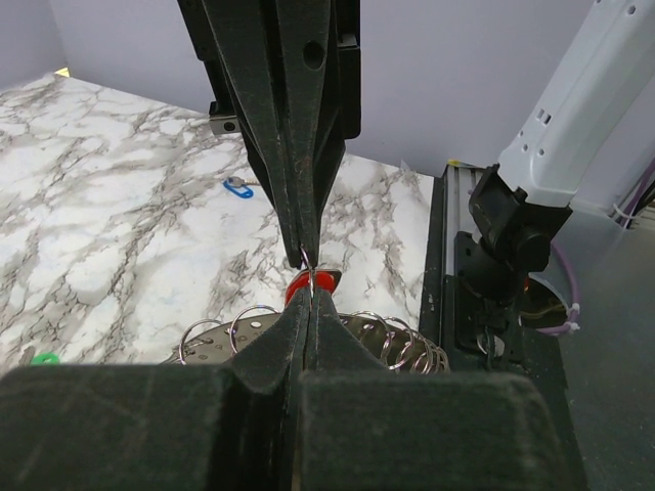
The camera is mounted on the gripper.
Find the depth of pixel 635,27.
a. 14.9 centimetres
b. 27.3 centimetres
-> b
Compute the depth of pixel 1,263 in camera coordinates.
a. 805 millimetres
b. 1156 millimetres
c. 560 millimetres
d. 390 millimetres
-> d
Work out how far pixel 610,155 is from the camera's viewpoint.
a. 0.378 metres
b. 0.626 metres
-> b
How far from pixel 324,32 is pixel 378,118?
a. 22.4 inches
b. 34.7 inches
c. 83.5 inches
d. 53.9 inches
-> a
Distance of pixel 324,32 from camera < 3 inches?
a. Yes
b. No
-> b
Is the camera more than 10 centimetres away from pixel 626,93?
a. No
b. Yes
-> b
